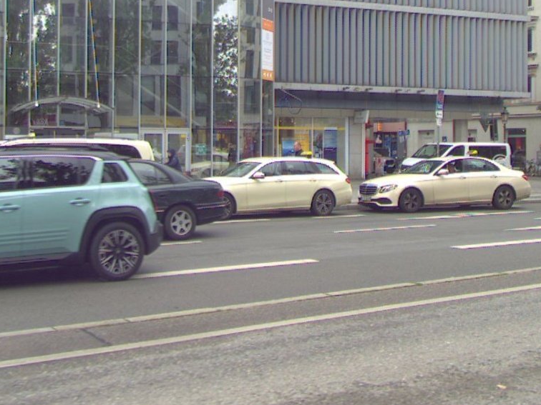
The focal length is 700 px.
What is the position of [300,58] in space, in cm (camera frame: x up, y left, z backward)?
(669, -142, -3378)

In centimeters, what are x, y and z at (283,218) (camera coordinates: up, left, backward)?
(-31, -23, -1576)

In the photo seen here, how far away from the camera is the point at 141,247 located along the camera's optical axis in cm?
833

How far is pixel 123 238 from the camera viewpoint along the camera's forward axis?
27.1 feet

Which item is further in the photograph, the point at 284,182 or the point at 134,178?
the point at 284,182

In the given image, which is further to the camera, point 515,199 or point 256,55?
point 256,55

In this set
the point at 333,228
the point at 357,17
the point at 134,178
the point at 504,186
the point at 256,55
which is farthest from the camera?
the point at 357,17

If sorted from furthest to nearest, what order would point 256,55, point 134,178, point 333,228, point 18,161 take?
point 256,55, point 333,228, point 134,178, point 18,161

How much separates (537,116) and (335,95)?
23773 mm

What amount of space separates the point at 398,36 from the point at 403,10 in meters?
1.28

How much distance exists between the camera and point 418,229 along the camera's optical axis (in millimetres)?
13519

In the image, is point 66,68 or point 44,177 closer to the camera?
point 44,177

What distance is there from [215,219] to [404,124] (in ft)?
162

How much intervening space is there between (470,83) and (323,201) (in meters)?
22.4

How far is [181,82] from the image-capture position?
6636 centimetres

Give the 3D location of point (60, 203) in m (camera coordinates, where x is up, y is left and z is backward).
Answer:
(-0.03, 2.39, -7.81)

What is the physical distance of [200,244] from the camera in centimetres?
1107

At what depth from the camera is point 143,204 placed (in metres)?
8.55

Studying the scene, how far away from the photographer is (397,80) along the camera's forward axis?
36.7 metres

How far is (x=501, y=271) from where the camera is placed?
26.8 ft

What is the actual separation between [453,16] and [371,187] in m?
21.1

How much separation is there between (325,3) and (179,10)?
37.0 ft

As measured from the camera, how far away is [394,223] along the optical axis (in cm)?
1433
